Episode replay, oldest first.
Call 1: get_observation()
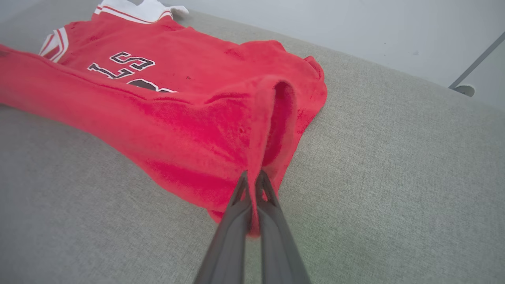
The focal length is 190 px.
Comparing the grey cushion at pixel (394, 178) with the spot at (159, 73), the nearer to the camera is the grey cushion at pixel (394, 178).
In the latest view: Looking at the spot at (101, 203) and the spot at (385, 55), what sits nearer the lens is the spot at (101, 203).
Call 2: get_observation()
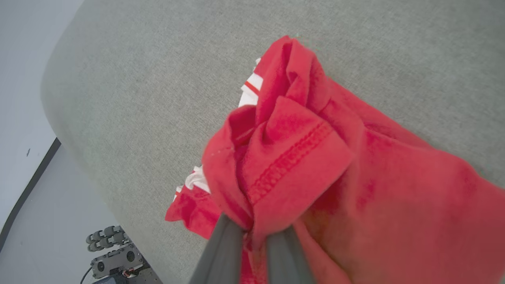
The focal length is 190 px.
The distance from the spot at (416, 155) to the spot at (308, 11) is 0.16 m.
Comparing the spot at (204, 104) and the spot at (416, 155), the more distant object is the spot at (204, 104).
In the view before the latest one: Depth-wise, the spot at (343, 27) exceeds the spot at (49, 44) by 0.14 m.
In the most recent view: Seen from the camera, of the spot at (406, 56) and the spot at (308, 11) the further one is the spot at (308, 11).
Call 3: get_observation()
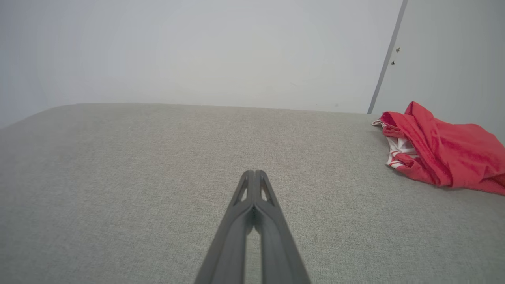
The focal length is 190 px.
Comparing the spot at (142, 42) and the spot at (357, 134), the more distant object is the spot at (142, 42).
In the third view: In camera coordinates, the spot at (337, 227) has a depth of 0.20 m.
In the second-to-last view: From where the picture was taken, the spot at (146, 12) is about 0.26 m away.
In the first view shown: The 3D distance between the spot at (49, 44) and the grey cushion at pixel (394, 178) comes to 0.50 m.
